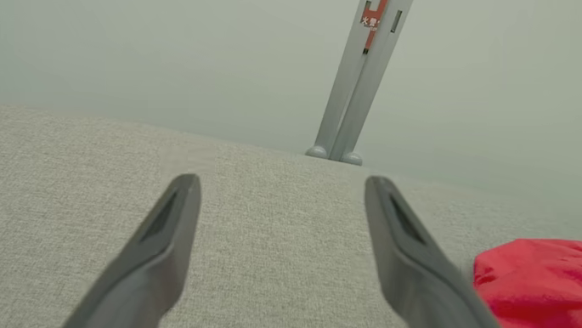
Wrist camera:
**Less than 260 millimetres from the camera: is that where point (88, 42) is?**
No.

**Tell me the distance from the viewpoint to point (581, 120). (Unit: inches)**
~30.7 inches.

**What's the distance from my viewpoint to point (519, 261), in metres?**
~0.286 metres.

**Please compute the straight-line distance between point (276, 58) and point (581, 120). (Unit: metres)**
~0.574 metres.

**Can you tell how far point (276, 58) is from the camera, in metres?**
~0.678 metres.

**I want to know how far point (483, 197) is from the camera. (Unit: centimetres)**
~46.8 centimetres.

